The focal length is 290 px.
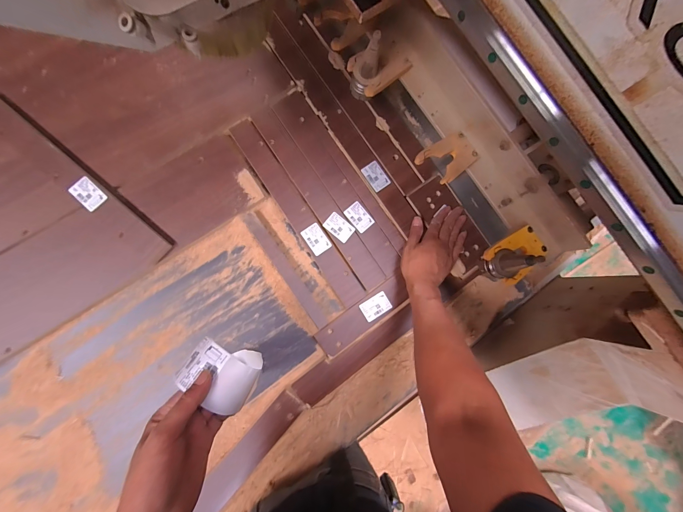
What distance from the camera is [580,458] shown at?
4.509 ft

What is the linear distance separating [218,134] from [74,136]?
0.281 m

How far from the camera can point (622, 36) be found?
0.844 ft

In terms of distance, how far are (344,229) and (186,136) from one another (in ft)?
1.210

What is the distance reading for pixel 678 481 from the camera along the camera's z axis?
53.69 inches

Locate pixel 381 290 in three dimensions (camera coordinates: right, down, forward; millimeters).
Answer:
(86, 73, 613)

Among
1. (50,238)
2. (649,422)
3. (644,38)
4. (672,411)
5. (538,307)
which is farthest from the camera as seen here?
(649,422)

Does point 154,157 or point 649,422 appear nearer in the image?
point 154,157

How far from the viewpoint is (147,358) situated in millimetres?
565

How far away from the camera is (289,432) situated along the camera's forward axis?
0.579 m

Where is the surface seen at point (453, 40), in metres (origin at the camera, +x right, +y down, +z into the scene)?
(0.184, -0.355, 0.474)

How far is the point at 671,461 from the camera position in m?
1.356

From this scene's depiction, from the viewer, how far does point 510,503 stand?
0.212 meters

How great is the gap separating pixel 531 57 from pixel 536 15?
37 millimetres

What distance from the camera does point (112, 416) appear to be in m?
0.547

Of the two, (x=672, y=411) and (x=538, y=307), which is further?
(x=538, y=307)

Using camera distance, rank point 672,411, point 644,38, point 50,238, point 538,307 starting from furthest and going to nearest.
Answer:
point 538,307, point 50,238, point 672,411, point 644,38

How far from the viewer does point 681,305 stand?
12.51 inches

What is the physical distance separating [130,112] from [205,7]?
39.5cm

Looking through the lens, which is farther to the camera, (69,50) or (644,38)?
(69,50)

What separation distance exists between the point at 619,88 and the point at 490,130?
20.6 cm

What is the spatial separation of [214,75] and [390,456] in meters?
1.515

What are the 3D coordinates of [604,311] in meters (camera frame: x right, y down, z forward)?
(0.503, 0.105, 0.549)
